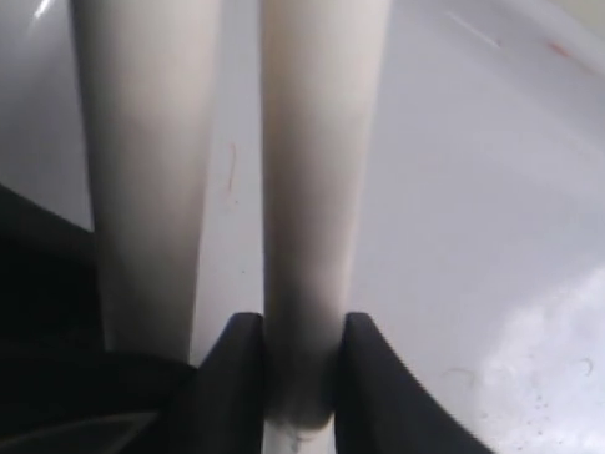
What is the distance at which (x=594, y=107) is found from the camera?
6.73 inches

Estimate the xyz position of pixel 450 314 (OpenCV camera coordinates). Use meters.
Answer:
(0.043, 0.026, 0.183)

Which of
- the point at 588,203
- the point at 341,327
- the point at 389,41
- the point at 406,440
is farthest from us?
the point at 588,203

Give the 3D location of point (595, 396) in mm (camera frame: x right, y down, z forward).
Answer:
(92, 53, 199)

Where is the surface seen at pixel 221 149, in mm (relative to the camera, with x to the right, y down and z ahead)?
(-21, -21, 161)

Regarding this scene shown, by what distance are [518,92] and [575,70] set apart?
1.6cm

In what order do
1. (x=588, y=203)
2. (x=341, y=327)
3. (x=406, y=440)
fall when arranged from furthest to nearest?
(x=588, y=203), (x=341, y=327), (x=406, y=440)

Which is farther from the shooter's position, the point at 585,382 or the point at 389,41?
the point at 585,382

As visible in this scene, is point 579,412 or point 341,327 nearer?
point 341,327

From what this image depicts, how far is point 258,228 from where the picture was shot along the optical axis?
16.9 cm

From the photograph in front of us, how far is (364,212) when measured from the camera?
17.1cm

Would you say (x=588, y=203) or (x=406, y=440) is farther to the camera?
(x=588, y=203)

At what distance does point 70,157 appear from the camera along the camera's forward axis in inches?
6.15

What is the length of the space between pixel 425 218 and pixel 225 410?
105 millimetres

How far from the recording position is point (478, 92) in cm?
16.6

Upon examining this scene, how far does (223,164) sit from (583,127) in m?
0.100

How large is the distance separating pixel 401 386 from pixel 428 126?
0.094 metres

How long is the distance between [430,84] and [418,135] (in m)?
0.014

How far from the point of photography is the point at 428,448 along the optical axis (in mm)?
75

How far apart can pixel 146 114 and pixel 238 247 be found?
6.3cm

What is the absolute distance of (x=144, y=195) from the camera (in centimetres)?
12.3

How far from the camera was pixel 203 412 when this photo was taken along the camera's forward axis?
8.2 cm

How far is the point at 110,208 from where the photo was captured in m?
0.123
